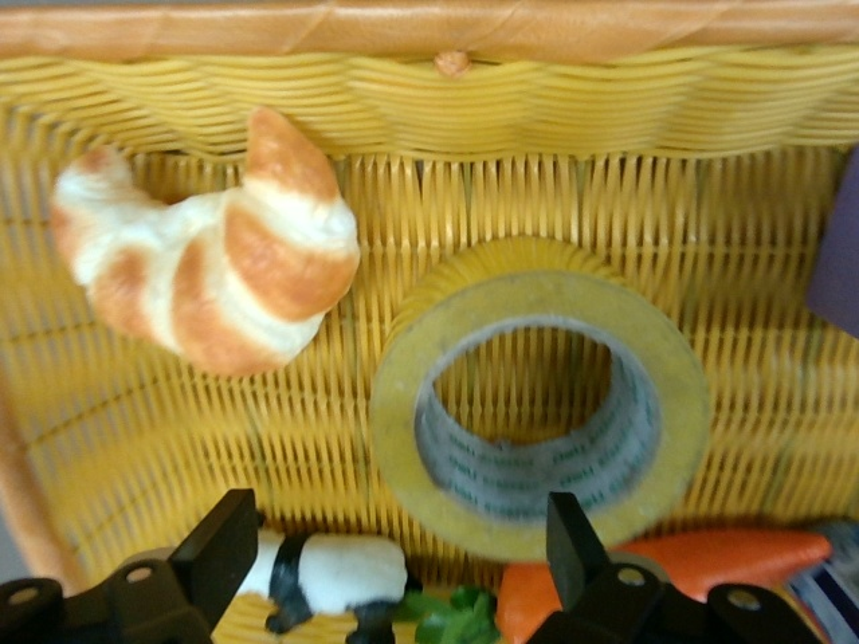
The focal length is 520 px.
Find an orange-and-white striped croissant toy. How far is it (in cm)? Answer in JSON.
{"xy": [208, 262], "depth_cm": 16.1}
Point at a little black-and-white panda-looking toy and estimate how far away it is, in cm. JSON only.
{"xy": [329, 576], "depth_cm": 22.7}
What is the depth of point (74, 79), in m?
0.143
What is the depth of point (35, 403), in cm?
18.2
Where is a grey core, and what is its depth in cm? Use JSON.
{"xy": [540, 395], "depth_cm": 22.2}
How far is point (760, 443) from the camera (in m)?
0.220
